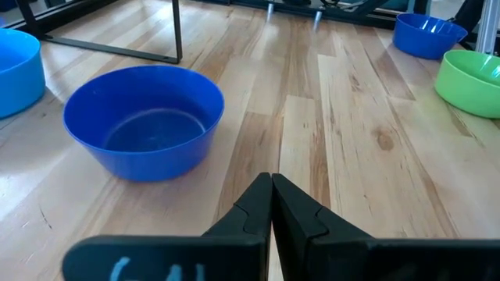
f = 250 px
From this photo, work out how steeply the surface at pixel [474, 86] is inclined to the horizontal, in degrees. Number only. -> 75
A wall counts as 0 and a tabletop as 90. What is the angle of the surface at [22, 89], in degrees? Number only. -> 12
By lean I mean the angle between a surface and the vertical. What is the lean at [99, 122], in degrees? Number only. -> 13
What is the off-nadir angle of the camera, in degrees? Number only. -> 47
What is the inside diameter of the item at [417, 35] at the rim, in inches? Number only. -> 4.1
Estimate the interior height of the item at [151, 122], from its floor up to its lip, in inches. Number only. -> 1.7
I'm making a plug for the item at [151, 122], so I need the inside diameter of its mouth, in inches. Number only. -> 4.3
